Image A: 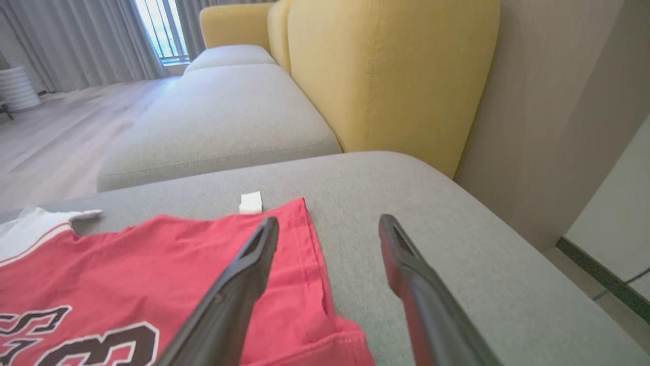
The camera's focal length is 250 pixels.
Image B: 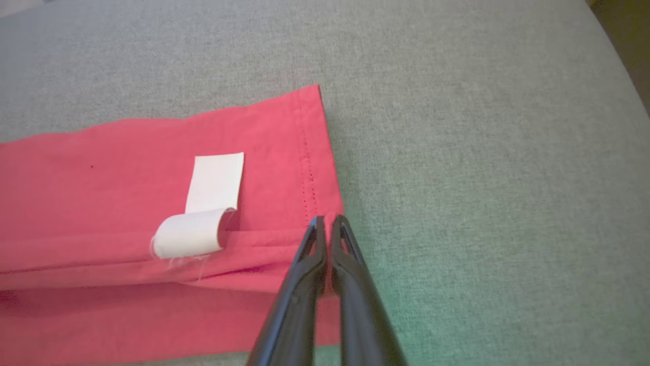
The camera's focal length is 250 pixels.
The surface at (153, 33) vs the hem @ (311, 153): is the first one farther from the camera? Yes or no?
Yes.
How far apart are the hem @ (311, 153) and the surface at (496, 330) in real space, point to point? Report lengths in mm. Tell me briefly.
Around 133mm.
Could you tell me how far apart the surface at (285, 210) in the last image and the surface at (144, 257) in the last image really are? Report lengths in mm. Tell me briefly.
About 68mm, straight-line.
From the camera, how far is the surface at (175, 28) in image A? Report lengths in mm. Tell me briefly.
2837mm, roughly.
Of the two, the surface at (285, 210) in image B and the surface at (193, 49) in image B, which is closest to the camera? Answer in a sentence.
The surface at (285, 210) in image B is closer.
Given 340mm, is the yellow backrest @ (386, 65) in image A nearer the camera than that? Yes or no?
No.
